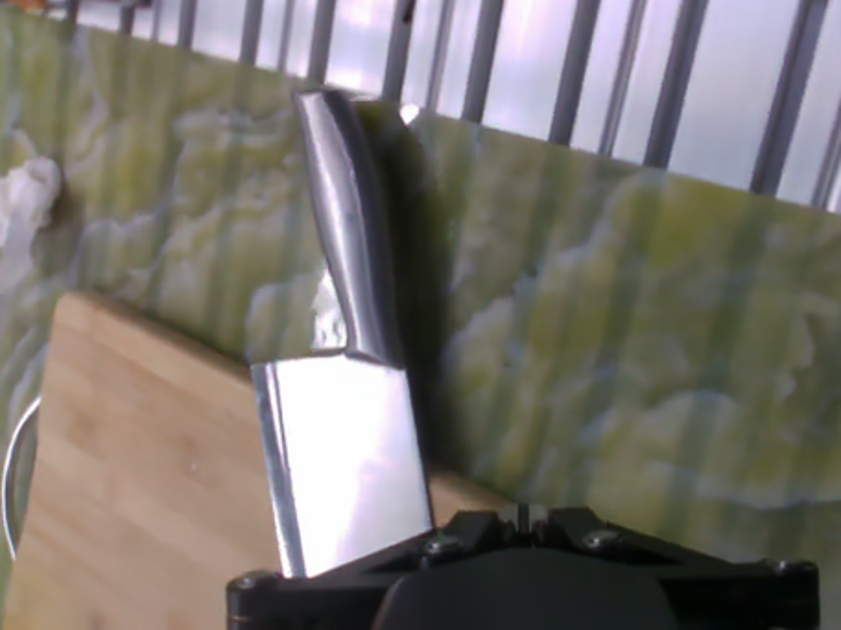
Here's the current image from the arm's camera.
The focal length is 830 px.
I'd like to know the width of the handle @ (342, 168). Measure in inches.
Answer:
1.1 inches
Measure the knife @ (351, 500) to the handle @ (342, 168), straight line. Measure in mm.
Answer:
139 millimeters
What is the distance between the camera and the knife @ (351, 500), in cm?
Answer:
35.4 centimeters
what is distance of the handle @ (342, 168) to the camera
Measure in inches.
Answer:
13.1 inches
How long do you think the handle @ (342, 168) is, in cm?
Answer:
11.1 centimeters
